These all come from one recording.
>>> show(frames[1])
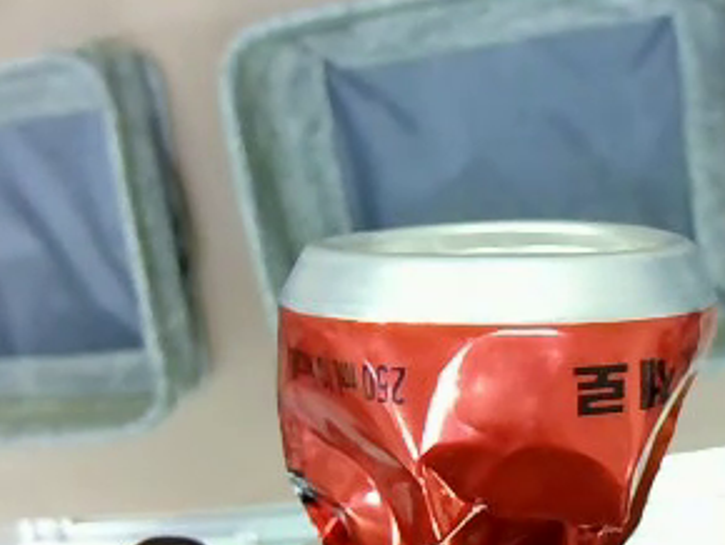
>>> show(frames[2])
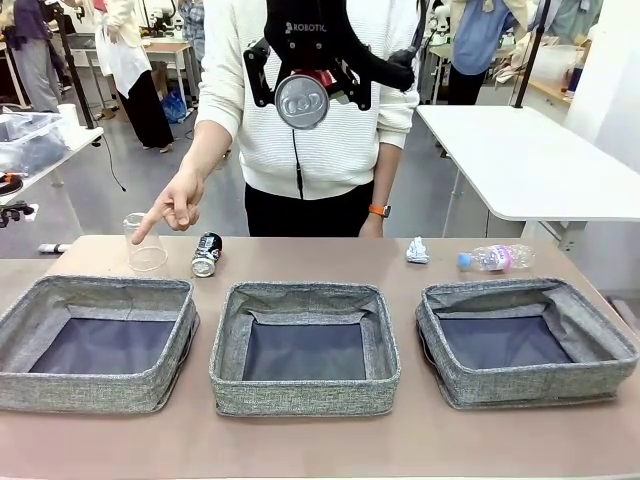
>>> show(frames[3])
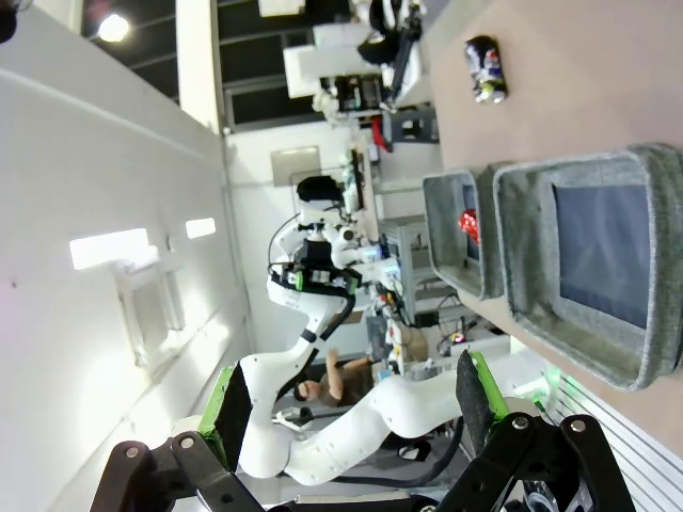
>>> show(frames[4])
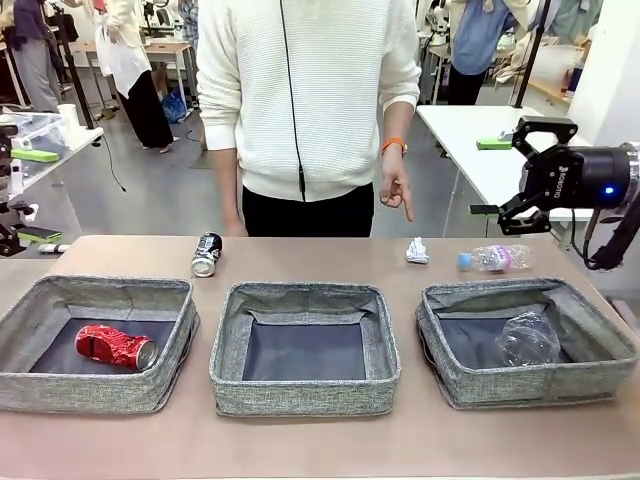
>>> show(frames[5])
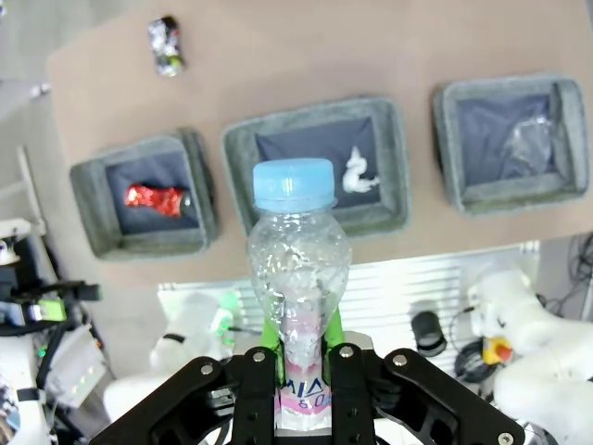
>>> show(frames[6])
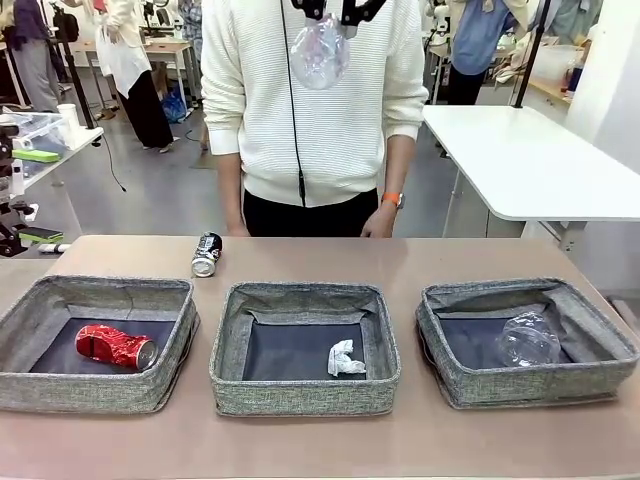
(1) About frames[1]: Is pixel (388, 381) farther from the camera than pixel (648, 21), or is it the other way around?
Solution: Depth comparison of pixel (388, 381) and pixel (648, 21): the farther is pixel (648, 21).
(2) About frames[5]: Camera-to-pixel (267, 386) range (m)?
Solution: The distance between the lens and pixel (267, 386) is 0.094 m.
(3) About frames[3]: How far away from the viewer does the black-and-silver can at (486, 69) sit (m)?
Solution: The range from the camera to the black-and-silver can at (486, 69) is 0.550 m.
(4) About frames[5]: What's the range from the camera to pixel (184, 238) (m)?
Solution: The depth of pixel (184, 238) is 0.674 m.
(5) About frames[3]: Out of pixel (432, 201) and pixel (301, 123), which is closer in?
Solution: Between pixel (432, 201) and pixel (301, 123), the one closer to the camera is pixel (432, 201).
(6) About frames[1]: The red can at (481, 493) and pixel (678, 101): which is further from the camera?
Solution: In terms of distance to the camera, between the red can at (481, 493) and pixel (678, 101) the larger belongs to pixel (678, 101).
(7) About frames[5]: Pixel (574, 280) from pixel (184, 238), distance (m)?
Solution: distance from pixel (574, 280) to pixel (184, 238) is roughly 2.007 m
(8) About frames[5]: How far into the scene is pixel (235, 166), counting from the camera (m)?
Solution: The camera is separated from pixel (235, 166) by 0.572 m.
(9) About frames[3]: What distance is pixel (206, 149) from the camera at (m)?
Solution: The camera is separated from pixel (206, 149) by 4.742 m.
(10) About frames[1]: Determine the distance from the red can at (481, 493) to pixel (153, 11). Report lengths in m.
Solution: As the crow flies, the red can at (481, 493) to pixel (153, 11) is 0.506 m.
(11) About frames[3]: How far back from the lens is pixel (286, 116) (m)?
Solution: The camera is separated from pixel (286, 116) by 5.340 m.
